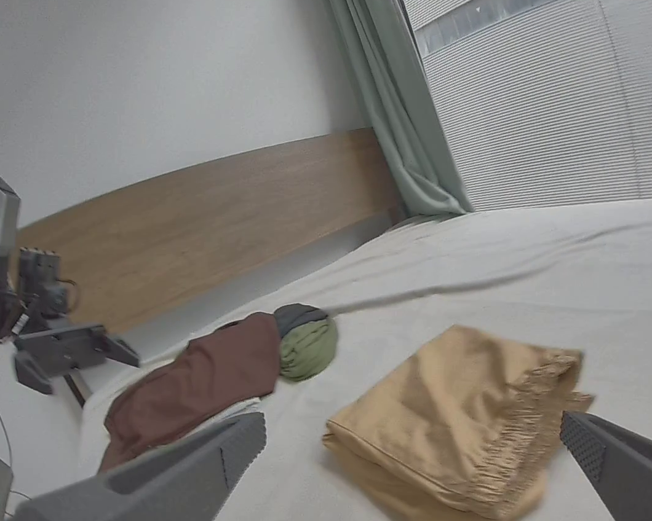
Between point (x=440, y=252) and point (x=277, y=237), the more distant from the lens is point (x=277, y=237).
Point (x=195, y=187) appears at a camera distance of 1039 millimetres.
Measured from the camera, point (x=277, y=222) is 1177 millimetres away.
